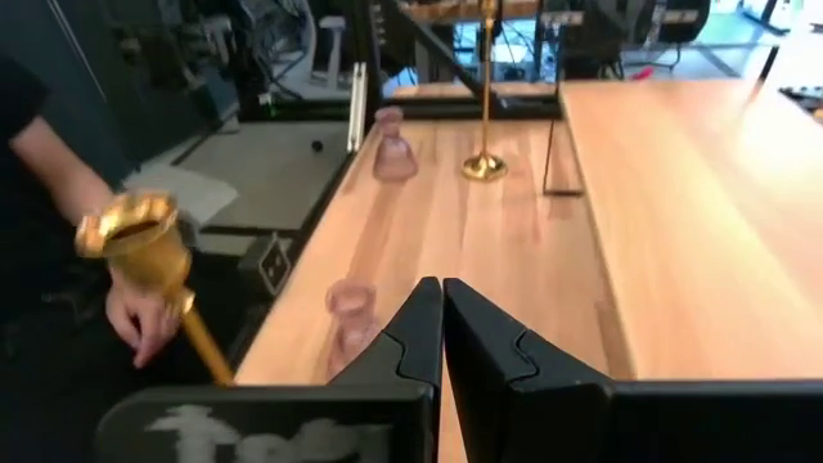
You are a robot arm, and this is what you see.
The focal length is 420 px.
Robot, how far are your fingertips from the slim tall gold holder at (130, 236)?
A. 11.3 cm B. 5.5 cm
A
